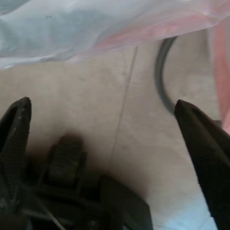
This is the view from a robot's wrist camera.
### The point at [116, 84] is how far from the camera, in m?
0.441 metres

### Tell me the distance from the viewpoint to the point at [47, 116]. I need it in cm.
49.6 centimetres

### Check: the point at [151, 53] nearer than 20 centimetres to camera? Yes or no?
No

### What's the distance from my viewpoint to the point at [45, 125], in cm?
50.9 centimetres

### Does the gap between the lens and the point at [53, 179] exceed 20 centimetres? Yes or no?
Yes

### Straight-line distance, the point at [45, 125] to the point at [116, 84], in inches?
7.8 inches

